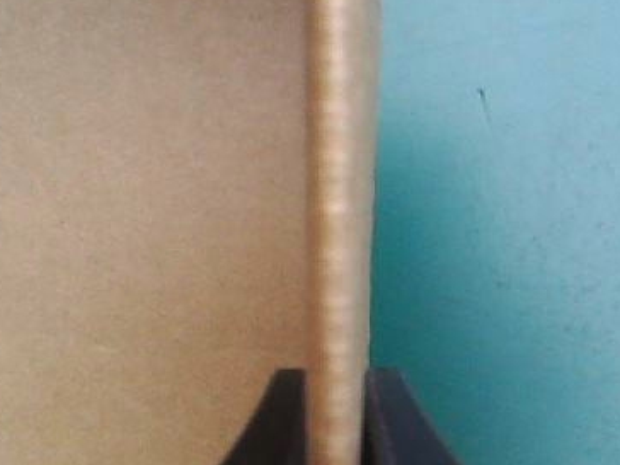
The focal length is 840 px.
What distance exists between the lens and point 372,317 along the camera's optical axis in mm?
309

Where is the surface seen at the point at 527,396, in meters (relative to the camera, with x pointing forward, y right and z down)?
(0.295, 0.076, 0.057)

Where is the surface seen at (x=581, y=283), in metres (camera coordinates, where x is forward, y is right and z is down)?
(0.294, 0.095, 0.018)

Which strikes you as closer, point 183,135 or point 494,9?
point 183,135

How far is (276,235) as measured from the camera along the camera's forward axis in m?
0.186

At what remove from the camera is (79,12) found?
18.5 cm

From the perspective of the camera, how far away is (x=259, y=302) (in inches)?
7.38

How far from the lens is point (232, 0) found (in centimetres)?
18.2

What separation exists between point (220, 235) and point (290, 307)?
2.2 cm

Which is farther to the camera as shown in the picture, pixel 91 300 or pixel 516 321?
pixel 516 321

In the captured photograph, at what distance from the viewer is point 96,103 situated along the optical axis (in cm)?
18.6

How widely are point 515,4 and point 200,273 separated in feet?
0.588

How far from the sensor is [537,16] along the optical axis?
0.303 m

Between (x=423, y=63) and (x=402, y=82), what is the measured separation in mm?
10

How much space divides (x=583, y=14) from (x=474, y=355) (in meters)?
0.128

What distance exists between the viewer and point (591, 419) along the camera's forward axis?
290mm

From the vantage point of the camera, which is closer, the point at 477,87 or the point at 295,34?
the point at 295,34

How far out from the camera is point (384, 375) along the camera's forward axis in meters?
0.117

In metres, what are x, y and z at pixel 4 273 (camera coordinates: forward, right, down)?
(0.193, -0.069, 0.009)

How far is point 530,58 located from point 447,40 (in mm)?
31
